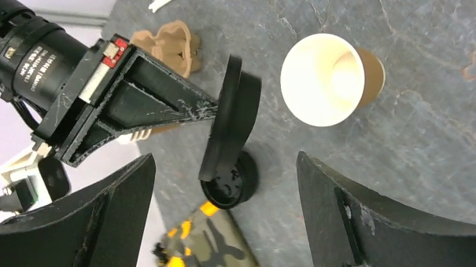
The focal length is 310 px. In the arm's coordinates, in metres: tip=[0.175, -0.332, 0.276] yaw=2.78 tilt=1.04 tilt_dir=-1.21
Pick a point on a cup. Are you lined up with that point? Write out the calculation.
Cup: at (236, 108)
Going straight down, the gripper lands at: (415, 110)
Offset right in the picture ≈ -0.019 m
Offset up in the picture ≈ 0.020 m
Picture right, in the arm's axes = (cos(yaw), sin(yaw)) = (cos(2.78), sin(2.78)) = (-0.935, 0.354)
Picture up, in the arm's axes = (-sin(yaw), cos(yaw)) = (-0.354, -0.935)
Move = offset right × picture right + offset up × picture up = -0.019 × (-0.935, 0.354) + 0.020 × (-0.354, -0.935) = (0.011, -0.025) m
New position = tip + move = (0.175, -0.332) + (0.011, -0.025) = (0.186, -0.357) m
Distance to move = √(0.011² + (-0.025)²) = 0.027 m
Lined up (within 0.02 m)? 0.027 ≥ 0.02, so no
